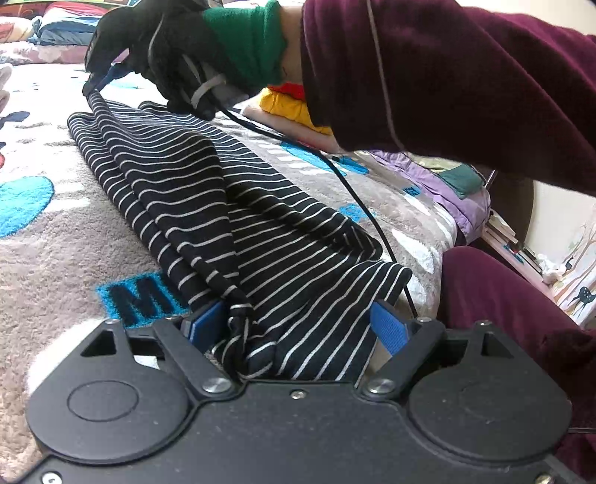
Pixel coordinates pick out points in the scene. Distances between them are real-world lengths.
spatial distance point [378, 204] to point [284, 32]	31.9 cm
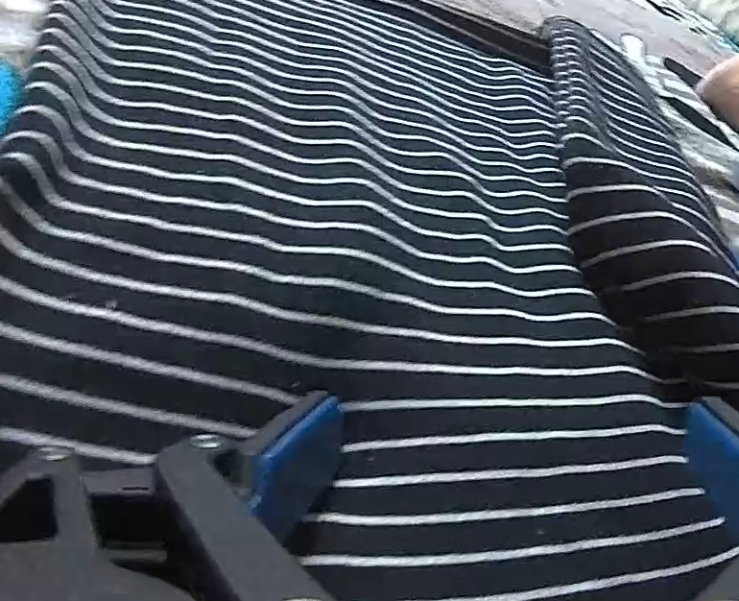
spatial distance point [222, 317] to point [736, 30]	86.1 cm
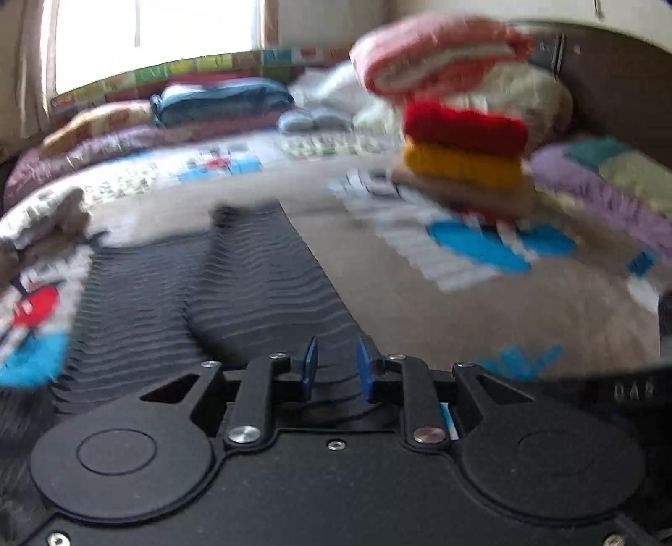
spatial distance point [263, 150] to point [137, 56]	125.3 cm
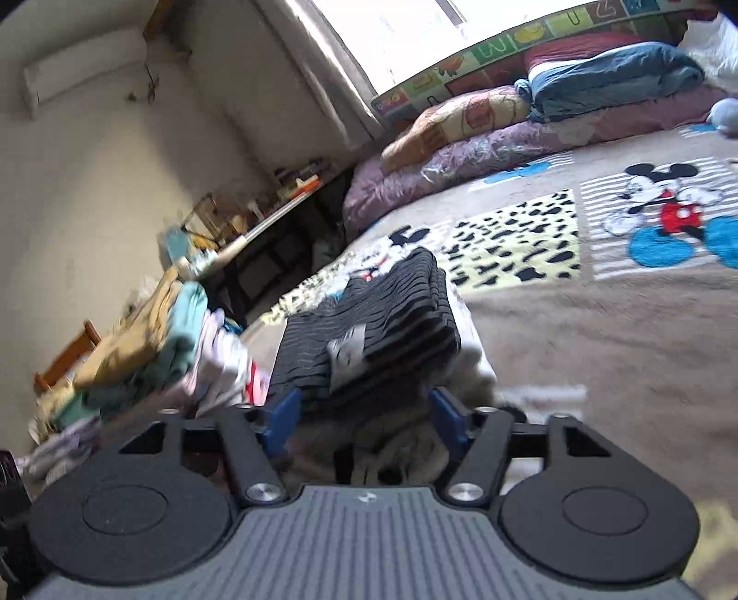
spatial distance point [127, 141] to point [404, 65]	148.6 cm
